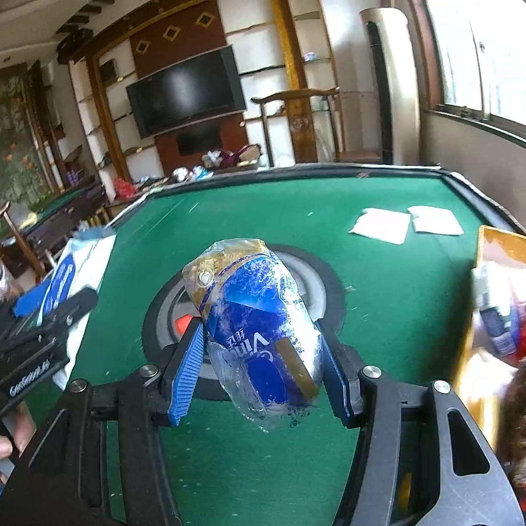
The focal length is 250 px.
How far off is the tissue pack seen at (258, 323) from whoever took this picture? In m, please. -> 0.101 m
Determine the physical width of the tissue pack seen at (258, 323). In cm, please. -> 4.9 cm
